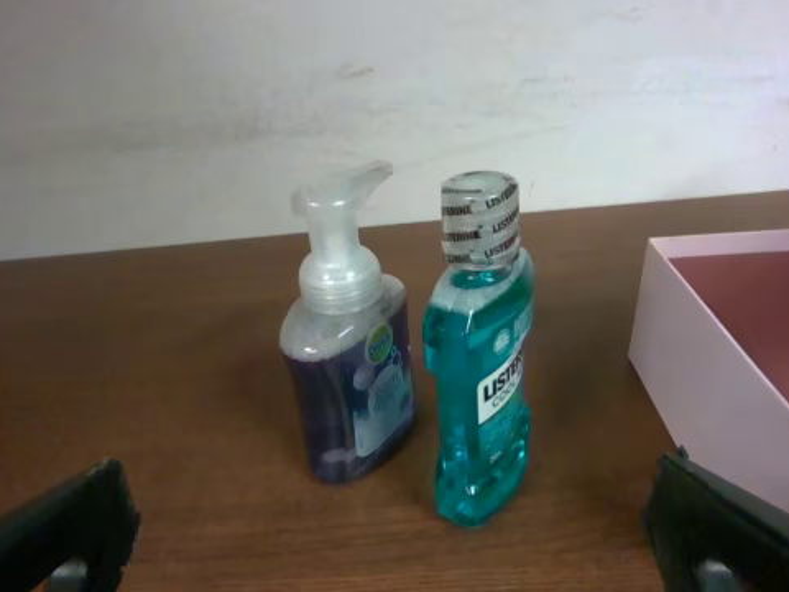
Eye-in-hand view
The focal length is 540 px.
For the fingertips to be even with the teal mouthwash bottle @ 480,370, the arm must advance 11.4 cm.
Compared with the jaws, the teal mouthwash bottle @ 480,370 is off to the right.
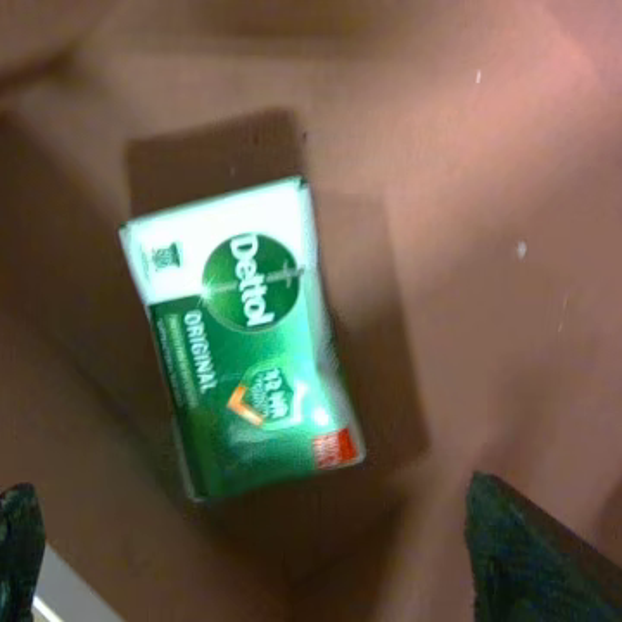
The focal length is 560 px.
For the fingertips to be even with the green soap packet @ 239,337, the arm must advance 7.2 cm.
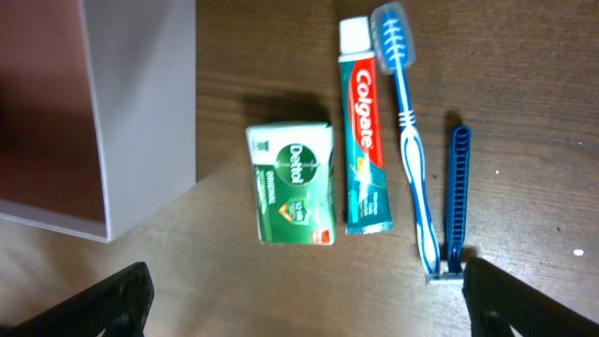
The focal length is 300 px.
For the fingertips to be even with the green soap box @ 291,183, the arm must advance 10.7 cm.
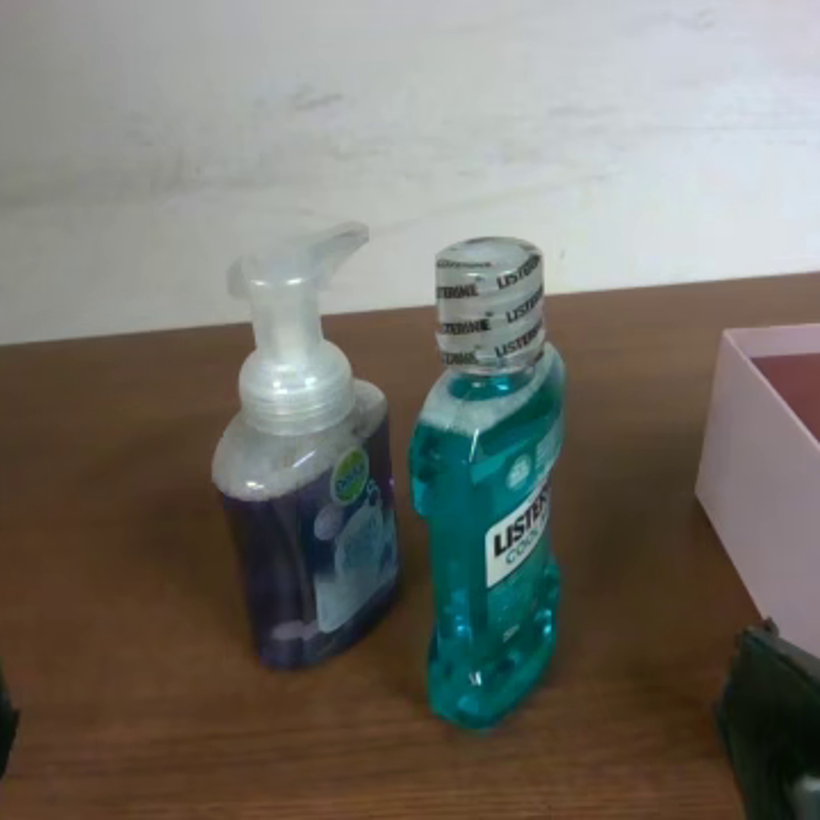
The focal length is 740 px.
For the fingertips to be even with the mouthwash bottle @ 490,493, the arm must advance 11.4 cm.
